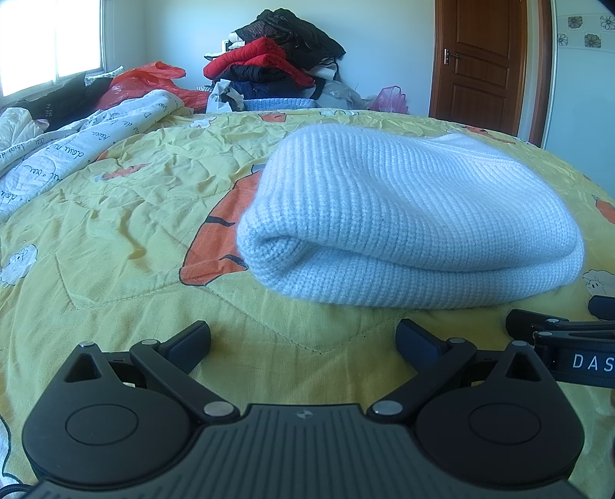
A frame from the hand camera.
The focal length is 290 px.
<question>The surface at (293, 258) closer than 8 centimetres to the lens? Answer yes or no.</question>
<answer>No</answer>
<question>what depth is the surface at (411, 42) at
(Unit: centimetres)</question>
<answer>~170.2 centimetres</answer>
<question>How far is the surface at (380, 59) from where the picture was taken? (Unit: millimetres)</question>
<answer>~1842 millimetres</answer>
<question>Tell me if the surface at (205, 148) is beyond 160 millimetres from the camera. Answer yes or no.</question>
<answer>Yes</answer>
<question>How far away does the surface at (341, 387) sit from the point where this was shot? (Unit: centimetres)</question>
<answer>~12.0 centimetres</answer>
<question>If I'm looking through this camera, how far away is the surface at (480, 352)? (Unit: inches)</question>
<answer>~3.3 inches</answer>
